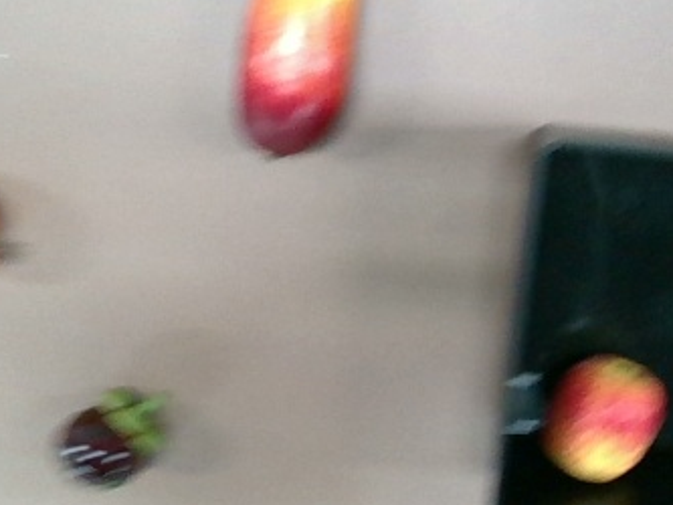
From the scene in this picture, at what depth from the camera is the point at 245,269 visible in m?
0.54

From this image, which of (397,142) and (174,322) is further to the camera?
(174,322)

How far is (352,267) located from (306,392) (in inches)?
4.04

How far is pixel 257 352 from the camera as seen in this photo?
562 mm

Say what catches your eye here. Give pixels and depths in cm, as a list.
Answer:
- elongated red-yellow fruit (298, 49): 43.7 cm
- apple (605, 417): 48.2 cm
- dark purple fruit (110, 437): 54.8 cm

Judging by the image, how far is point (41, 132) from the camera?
52.8 centimetres

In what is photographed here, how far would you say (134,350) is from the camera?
574 mm

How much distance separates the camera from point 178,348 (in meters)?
0.57

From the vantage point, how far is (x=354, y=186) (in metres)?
0.51

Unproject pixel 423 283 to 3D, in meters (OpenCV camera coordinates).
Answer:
(0.060, 0.021, 0.531)

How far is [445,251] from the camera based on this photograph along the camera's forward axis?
0.52m

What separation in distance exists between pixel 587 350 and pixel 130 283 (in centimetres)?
32.0

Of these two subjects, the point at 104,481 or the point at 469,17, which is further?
the point at 104,481

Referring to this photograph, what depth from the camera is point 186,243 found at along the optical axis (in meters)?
0.54

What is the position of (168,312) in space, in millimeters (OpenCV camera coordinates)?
(-116, 41, 560)

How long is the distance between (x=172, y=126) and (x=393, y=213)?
154mm

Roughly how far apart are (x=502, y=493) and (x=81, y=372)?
0.31 meters

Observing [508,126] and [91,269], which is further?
[91,269]
